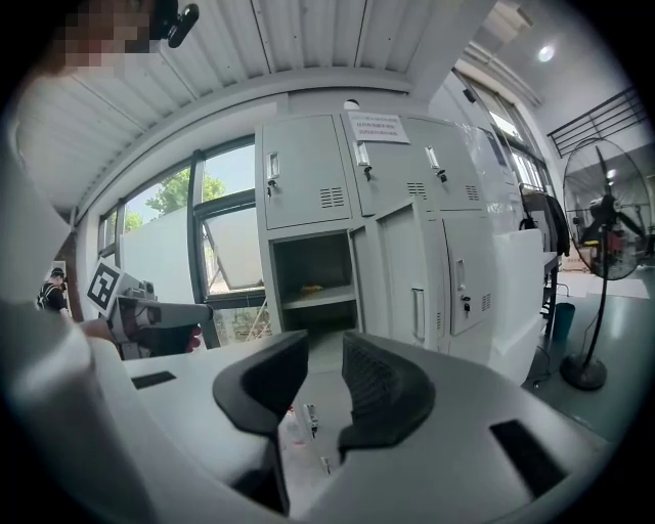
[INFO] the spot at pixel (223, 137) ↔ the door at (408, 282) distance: 187.5 centimeters.
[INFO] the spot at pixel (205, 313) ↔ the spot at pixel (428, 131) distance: 88.6 centimeters.
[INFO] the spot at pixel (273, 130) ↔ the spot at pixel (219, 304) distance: 131.6 centimeters.
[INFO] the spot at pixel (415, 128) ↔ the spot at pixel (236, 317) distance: 175.1 centimeters.
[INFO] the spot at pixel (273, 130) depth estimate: 45.0 centimeters.
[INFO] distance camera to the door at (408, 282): 26.5 centimeters.
